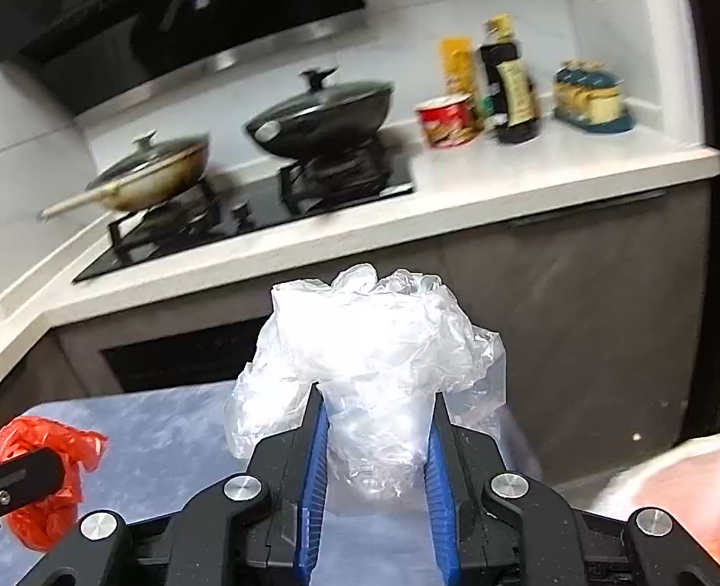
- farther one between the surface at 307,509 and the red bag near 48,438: the red bag near 48,438
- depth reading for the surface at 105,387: 935 mm
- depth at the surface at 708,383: 841 mm
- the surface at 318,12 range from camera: 1013 mm
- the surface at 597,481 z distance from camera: 1024 mm
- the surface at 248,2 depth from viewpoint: 972 mm
